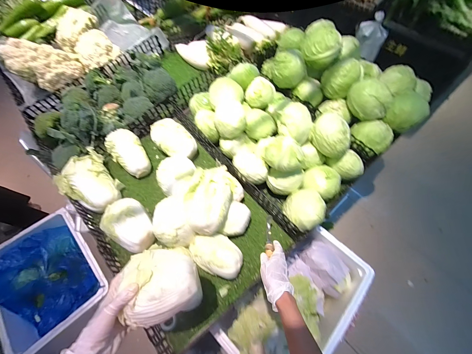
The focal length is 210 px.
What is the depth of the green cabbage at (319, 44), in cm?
81.7
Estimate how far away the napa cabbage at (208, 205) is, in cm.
62.8
